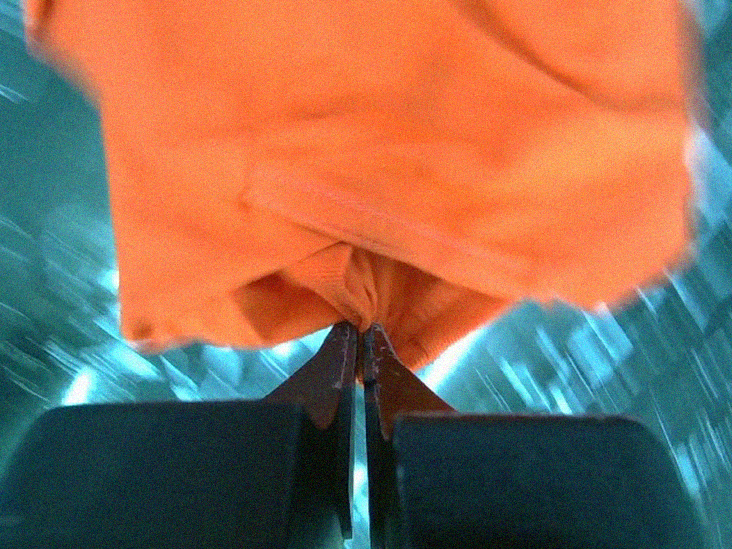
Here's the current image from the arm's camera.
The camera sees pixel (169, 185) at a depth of 14.6 centimetres.
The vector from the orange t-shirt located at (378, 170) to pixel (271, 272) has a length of 4.8 centimetres.
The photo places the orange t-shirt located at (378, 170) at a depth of 14.7 centimetres.
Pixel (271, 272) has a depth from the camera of 14.5 centimetres.
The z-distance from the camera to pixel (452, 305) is 15.4 centimetres.
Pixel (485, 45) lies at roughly 14.7 centimetres from the camera.
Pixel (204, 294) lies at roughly 14.7 centimetres from the camera.
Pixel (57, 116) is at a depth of 15.1 centimetres.
